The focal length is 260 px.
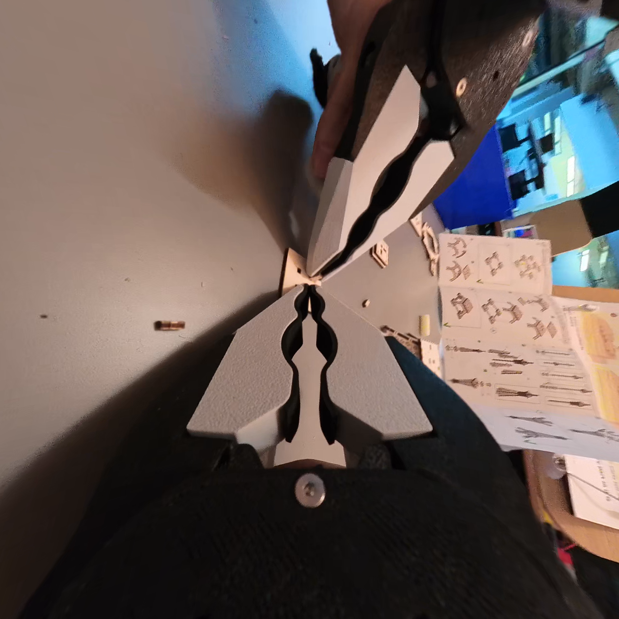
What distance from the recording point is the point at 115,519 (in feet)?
0.160

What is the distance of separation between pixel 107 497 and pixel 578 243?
6.987ft

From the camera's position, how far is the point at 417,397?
0.072 meters

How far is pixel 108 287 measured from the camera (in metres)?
0.086

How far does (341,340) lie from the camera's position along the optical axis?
0.305 feet

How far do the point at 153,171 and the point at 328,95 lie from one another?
4.48 inches

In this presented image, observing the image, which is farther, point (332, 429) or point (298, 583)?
point (332, 429)

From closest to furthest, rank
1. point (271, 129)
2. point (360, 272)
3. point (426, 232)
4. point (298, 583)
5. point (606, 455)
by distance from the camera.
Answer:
point (298, 583), point (271, 129), point (360, 272), point (606, 455), point (426, 232)

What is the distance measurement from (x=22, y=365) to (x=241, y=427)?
0.203 ft

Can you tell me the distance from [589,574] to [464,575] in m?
2.681

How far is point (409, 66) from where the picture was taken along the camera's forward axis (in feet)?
0.351

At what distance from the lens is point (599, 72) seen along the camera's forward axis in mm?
4352

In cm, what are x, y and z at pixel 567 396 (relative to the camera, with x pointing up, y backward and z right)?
(-10.5, -31.5, 31.3)

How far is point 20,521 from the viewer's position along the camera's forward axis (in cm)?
6.5

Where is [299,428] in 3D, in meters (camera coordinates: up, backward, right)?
(-0.065, -0.142, -0.005)

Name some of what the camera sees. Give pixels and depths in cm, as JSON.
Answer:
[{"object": "plate", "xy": [290, 271], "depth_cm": 15.1}]

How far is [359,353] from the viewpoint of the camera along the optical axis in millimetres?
87
